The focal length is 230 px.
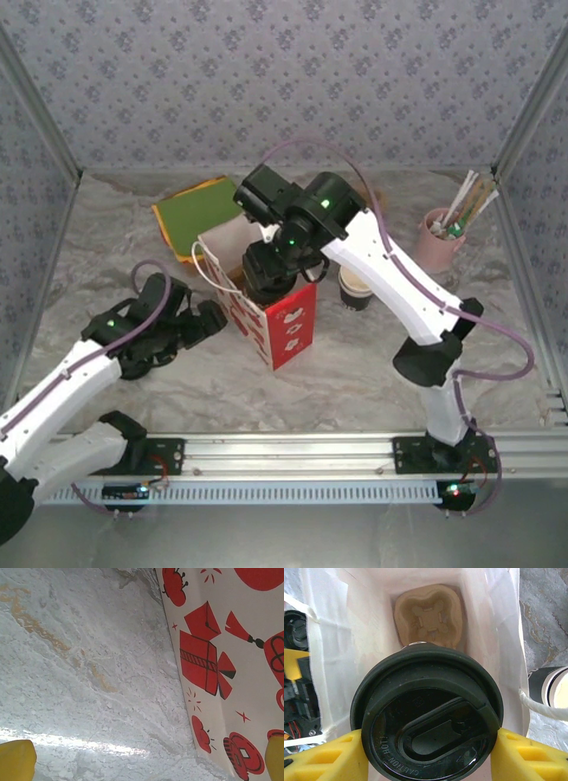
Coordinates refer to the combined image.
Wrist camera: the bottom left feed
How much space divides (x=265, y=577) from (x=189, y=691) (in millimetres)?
130

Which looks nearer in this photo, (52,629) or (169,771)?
(52,629)

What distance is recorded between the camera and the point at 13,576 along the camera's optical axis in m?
0.159

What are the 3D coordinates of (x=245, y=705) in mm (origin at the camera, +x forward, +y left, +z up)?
(160, -72, -21)

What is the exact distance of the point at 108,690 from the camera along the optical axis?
0.670ft

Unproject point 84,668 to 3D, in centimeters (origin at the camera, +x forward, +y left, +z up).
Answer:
(19.2, 4.8, 0.5)

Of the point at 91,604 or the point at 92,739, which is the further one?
the point at 92,739

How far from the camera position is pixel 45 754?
19.2 centimetres

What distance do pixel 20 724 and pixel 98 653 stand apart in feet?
0.265

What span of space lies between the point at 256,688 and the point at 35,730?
0.545 ft

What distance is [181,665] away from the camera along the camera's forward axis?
0.217 metres

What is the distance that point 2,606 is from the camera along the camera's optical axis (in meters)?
0.160

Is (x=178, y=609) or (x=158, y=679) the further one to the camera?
(x=158, y=679)

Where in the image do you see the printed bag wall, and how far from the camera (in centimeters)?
(248, 641), 13.6 centimeters

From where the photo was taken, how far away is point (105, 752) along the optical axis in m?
0.214

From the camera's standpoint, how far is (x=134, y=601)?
7.84 inches

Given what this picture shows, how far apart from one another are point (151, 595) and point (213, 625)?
0.072 metres

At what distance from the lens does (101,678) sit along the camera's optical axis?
0.654 ft
